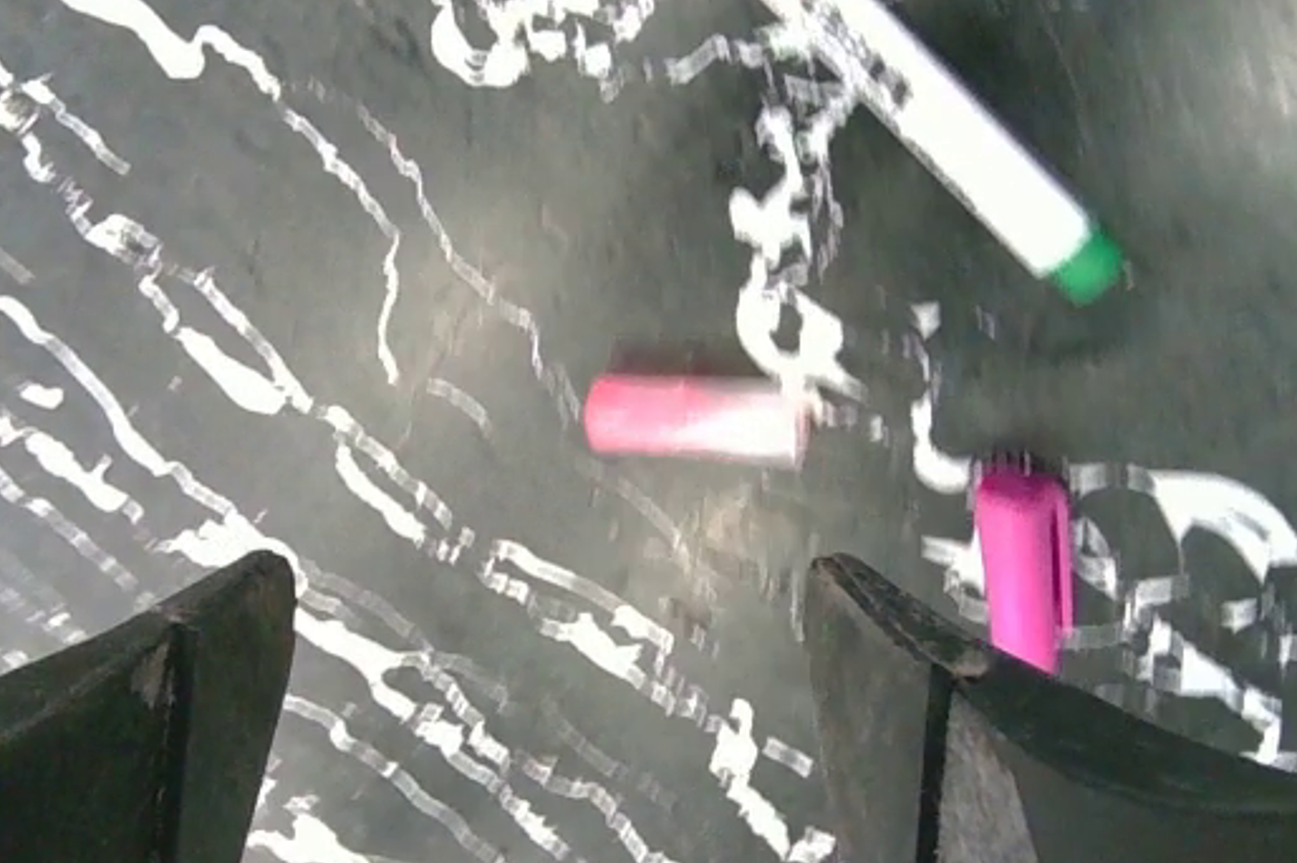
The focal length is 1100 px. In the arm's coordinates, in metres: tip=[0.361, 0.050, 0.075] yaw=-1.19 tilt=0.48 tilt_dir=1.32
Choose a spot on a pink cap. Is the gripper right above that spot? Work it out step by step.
Pink cap: at (692, 417)
Where the gripper would land: (687, 364)
Offset right in the image: about 0.003 m
Offset up in the image: about -0.008 m
Image right, in the arm's axes = (cos(yaw), sin(yaw)) = (cos(-1.19), sin(-1.19)) = (0.372, -0.928)
Image up, in the arm's axes = (-sin(yaw), cos(yaw)) = (0.928, 0.372)
Move = offset right * image right + offset up * image up = 0.003 * (0.372, -0.928) + (-0.008) * (0.928, 0.372) = (-0.006, -0.006) m
New position = tip + move = (0.361, 0.050) + (-0.006, -0.006) = (0.355, 0.044) m
Distance to move = sqrt((-0.006)^2 + (-0.006)^2) = 0.008 m
Lined up (within 0.02 m)? 0.008 < 0.02, so yes
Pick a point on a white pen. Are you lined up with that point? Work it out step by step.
White pen: at (902, 71)
Where the gripper would land: (687, 364)
Offset right in the image: about 0.030 m
Offset up in the image: about 0.057 m
Image right, in the arm's axes = (cos(yaw), sin(yaw)) = (cos(-1.19), sin(-1.19)) = (0.372, -0.928)
Image up, in the arm's axes = (-sin(yaw), cos(yaw)) = (0.928, 0.372)
Move = offset right * image right + offset up * image up = 0.030 * (0.372, -0.928) + 0.057 * (0.928, 0.372) = (0.064, -0.007) m
New position = tip + move = (0.361, 0.050) + (0.064, -0.007) = (0.425, 0.043) m
Distance to move = sqrt(0.064^2 + (-0.007)^2) = 0.064 m
Lined up (within 0.02 m)? 0.064 >= 0.02, so no
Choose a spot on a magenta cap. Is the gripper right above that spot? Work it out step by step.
Magenta cap: at (1023, 563)
Where the gripper would land: (687, 364)
Offset right in the image: about 0.063 m
Offset up in the image: about -0.021 m
Image right, in the arm's axes = (cos(yaw), sin(yaw)) = (cos(-1.19), sin(-1.19)) = (0.372, -0.928)
Image up, in the arm's axes = (-sin(yaw), cos(yaw)) = (0.928, 0.372)
Move = offset right * image right + offset up * image up = 0.063 * (0.372, -0.928) + (-0.021) * (0.928, 0.372) = (0.004, -0.066) m
New position = tip + move = (0.361, 0.050) + (0.004, -0.066) = (0.365, -0.016) m
Distance to move = sqrt(0.004^2 + (-0.066)^2) = 0.066 m
Lined up (within 0.02 m)? 0.066 >= 0.02, so no
